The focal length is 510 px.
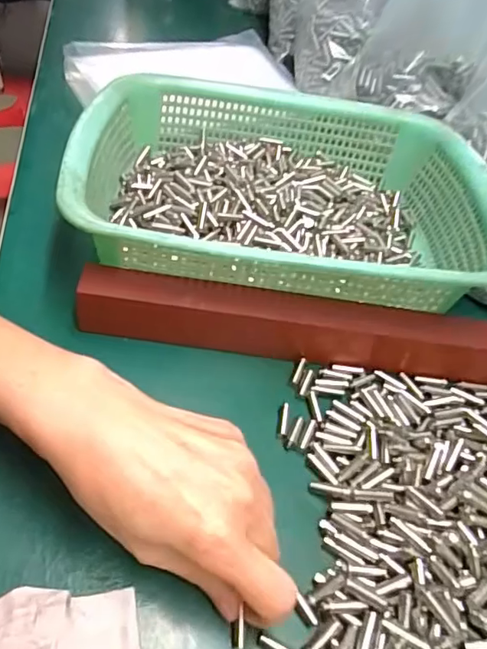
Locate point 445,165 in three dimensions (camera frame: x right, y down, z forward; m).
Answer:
(0.167, -0.133, 0.434)

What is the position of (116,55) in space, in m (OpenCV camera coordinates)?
(-0.141, -0.299, 0.540)

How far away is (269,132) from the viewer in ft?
1.485

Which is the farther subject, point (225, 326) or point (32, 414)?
point (225, 326)

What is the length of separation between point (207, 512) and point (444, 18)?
55.3 centimetres

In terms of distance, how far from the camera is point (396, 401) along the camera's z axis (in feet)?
1.081

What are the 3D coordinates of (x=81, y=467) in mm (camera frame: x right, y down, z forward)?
(-67, 59, 209)

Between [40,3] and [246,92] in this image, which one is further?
[40,3]

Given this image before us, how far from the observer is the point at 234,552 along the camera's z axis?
0.201m

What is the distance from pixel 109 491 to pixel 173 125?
13.47 inches

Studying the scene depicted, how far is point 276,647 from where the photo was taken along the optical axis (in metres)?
0.231

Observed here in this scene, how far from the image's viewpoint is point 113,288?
30.3cm

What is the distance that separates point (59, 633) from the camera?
8.58 inches

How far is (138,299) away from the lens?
301mm

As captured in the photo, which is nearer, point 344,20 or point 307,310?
point 307,310

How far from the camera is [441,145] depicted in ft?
1.432

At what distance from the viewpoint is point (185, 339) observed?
32.8 cm

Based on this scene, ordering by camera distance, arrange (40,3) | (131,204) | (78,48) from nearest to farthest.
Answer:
(131,204), (78,48), (40,3)

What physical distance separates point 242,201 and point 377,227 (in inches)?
4.77

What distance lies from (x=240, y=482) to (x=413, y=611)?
98mm

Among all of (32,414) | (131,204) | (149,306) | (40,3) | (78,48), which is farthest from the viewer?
(40,3)

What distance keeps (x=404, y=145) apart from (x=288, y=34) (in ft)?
1.068

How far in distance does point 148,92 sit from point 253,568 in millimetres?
376
